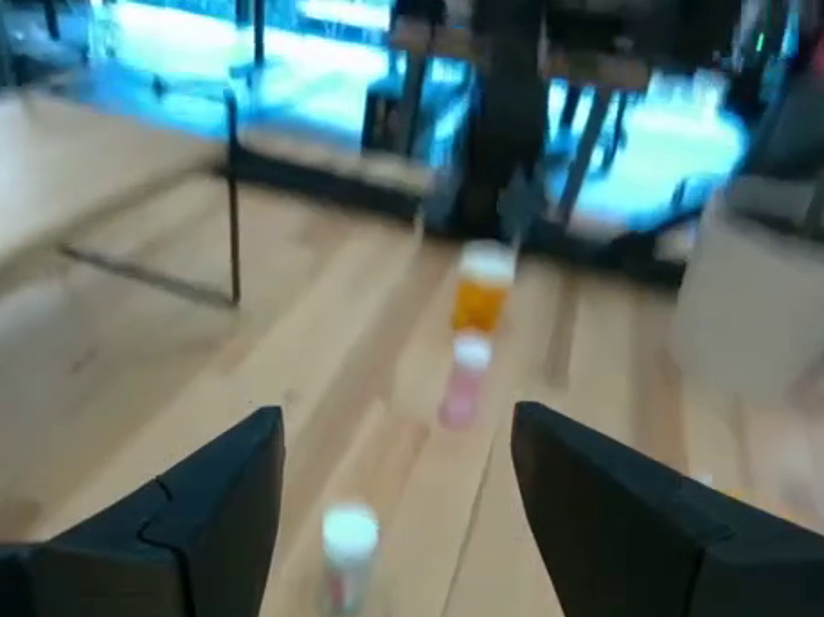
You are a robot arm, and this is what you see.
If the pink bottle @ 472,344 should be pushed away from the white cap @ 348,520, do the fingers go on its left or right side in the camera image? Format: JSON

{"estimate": "left"}

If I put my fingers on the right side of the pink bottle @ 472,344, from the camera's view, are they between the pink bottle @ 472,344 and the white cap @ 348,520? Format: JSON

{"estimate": "no"}

